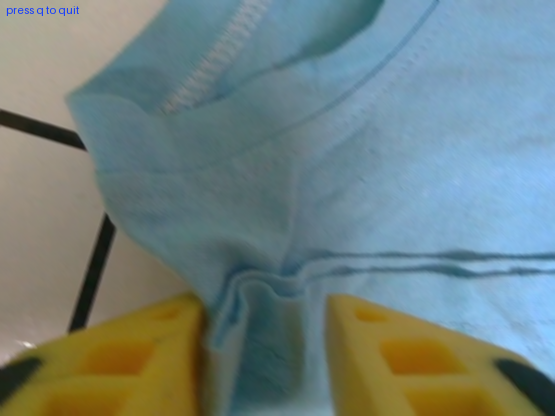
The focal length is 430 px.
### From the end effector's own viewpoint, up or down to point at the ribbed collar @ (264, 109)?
Up.

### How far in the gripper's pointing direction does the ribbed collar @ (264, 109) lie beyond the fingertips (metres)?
Roughly 0.037 m.

